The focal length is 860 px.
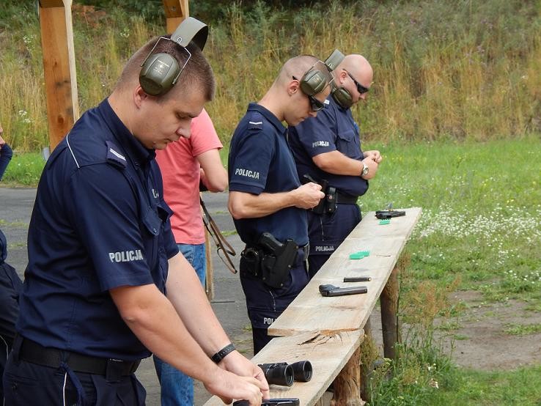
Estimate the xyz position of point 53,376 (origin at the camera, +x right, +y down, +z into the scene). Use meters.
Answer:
(-0.63, 0.50, 2.48)

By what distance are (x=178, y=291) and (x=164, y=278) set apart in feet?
0.41

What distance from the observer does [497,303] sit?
761 cm

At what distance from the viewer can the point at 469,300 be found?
302 inches

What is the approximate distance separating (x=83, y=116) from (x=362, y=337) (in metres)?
1.72

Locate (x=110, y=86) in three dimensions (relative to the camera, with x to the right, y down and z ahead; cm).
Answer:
(-336, -246, 1802)

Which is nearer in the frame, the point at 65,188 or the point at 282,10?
the point at 65,188

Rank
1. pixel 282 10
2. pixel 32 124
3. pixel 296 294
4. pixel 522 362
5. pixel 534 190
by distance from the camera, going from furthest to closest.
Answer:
pixel 282 10 → pixel 32 124 → pixel 534 190 → pixel 522 362 → pixel 296 294

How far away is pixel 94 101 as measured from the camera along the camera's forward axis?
17.5 metres

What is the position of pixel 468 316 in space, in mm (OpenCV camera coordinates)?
(1670, 964, 7250)

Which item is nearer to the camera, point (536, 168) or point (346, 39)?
point (536, 168)

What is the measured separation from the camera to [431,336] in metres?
5.60

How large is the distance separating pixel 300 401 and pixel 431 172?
1004 cm

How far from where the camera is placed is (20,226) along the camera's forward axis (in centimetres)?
1067

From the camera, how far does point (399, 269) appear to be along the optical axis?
6430mm

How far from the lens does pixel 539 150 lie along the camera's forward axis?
14.0 meters

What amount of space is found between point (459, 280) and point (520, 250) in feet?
10.3

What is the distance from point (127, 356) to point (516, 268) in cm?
651

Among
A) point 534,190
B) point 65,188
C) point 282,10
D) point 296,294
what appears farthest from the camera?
point 282,10

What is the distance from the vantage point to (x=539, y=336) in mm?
6703

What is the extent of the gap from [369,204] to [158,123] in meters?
8.13

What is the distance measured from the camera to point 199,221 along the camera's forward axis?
15.3 feet

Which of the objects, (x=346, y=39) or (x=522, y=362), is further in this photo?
(x=346, y=39)
